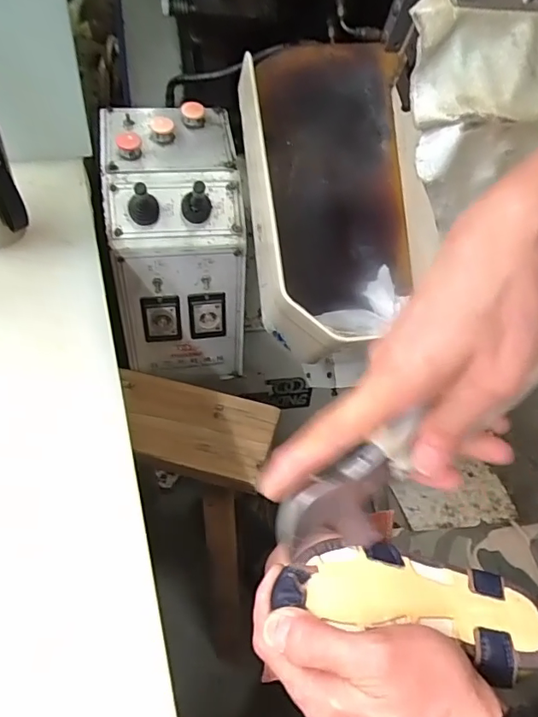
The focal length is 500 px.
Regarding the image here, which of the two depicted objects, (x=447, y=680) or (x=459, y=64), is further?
(x=459, y=64)

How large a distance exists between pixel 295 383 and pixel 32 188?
26.15 inches

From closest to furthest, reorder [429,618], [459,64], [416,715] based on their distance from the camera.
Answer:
1. [416,715]
2. [429,618]
3. [459,64]

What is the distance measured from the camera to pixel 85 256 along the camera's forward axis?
56.3 centimetres

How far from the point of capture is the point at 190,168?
706mm

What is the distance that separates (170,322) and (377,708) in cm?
61.3

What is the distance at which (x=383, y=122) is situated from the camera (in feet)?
2.370

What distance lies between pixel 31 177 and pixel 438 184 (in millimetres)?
558

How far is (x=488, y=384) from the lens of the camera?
0.218 m

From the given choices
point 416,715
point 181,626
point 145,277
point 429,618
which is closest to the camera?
point 416,715

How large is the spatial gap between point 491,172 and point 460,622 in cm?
36.7

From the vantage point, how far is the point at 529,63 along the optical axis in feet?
1.426

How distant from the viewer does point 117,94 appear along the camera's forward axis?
1368 millimetres

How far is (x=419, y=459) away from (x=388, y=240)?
541 mm

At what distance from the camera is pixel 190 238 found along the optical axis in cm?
69.9

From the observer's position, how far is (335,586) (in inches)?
11.48

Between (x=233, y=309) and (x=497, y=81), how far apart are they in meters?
0.473

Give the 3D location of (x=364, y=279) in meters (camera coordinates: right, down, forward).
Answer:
(0.138, -0.114, 0.724)

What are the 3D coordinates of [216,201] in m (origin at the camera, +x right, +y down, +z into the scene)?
(-0.074, -0.222, 0.707)

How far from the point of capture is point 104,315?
0.498 metres

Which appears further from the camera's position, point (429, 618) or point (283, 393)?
point (283, 393)

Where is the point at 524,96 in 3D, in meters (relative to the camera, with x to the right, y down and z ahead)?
(0.219, -0.224, 0.428)

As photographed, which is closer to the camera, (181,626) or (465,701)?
(465,701)
